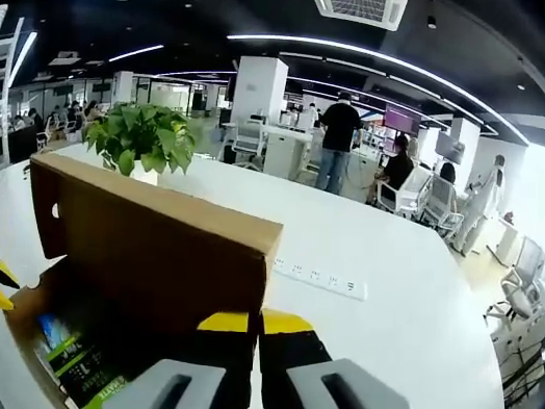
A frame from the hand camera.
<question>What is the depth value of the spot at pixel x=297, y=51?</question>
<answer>14.0 feet from the camera.</answer>
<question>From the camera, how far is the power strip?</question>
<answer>That's 1.5 feet.</answer>
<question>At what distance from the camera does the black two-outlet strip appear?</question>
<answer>I don't see the black two-outlet strip anywhere in the frame.</answer>
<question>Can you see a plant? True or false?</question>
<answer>True.</answer>
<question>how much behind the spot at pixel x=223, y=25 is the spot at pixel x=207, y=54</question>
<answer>Estimated 4.8 feet.</answer>
